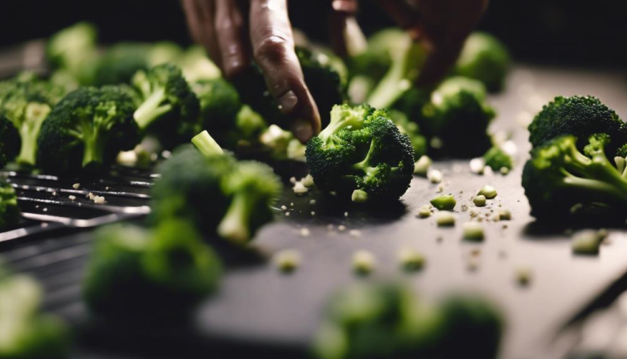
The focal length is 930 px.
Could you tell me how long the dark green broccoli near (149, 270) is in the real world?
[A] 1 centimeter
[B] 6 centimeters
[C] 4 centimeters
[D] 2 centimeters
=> [B]
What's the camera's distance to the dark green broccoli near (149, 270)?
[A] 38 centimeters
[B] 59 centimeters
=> [A]
